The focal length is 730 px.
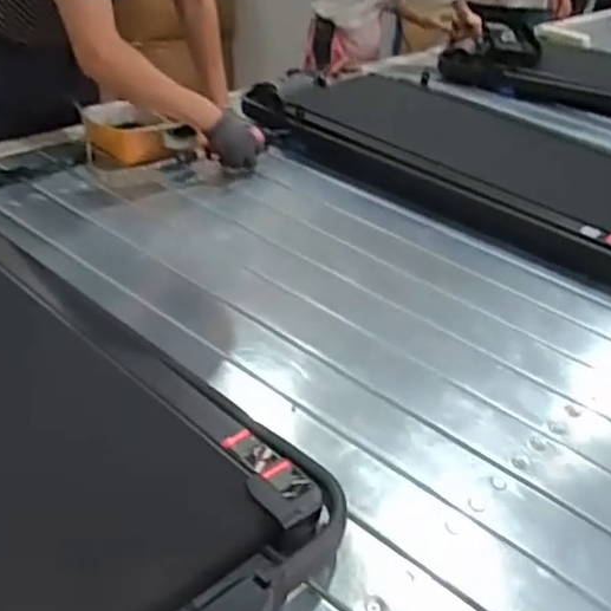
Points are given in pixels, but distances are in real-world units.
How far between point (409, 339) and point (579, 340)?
0.304 metres

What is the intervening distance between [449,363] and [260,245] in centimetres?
47.5

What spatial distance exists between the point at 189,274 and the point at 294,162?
61.4cm

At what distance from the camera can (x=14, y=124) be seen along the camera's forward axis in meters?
1.779

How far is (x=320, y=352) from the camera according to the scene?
1.180 meters

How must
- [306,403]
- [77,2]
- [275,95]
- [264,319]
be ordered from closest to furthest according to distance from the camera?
[306,403] < [264,319] < [77,2] < [275,95]

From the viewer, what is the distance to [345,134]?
6.219ft

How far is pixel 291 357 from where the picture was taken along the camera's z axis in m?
1.154

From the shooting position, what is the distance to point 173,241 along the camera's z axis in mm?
1436

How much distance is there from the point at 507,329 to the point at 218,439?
632mm

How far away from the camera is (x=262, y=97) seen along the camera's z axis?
199.7 centimetres

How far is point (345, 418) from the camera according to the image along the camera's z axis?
103.6 centimetres

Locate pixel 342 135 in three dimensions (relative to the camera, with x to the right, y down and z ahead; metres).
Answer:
(0.097, -0.426, 1.891)

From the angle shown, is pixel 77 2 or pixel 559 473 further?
pixel 77 2

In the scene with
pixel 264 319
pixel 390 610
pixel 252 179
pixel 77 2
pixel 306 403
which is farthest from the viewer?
pixel 252 179

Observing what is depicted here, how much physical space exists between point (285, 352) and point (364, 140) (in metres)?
0.912

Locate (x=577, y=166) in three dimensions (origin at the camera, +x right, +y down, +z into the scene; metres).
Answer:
(0.688, -0.351, 1.831)

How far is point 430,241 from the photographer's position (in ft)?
5.218

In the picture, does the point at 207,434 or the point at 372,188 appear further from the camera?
the point at 372,188

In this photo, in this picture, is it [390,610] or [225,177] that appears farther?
[225,177]

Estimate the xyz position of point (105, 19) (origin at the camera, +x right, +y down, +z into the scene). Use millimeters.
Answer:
(-371, -533, 1467)

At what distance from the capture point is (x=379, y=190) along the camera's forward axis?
1788 mm

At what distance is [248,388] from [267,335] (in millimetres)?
145
